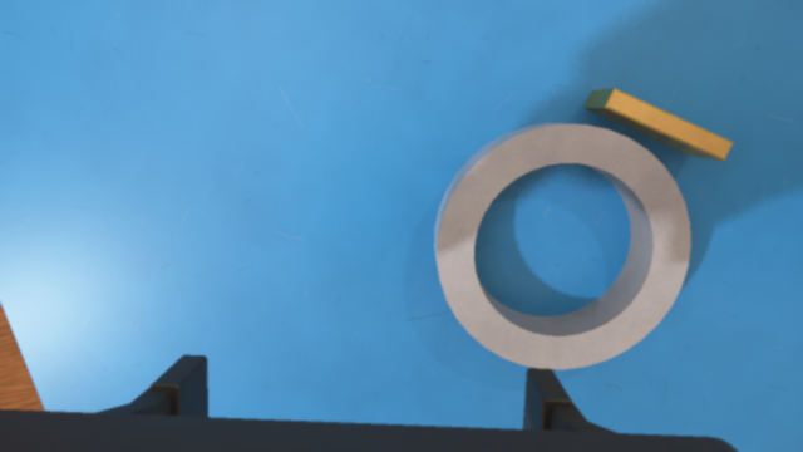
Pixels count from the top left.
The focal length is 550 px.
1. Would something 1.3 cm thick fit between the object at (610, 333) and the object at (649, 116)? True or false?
false
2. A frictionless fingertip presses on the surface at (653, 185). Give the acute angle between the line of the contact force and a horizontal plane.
around 90°
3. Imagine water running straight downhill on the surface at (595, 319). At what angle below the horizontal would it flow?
around 90°
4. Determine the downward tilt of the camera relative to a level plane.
around 78°
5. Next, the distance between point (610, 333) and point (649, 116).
around 9.4 cm
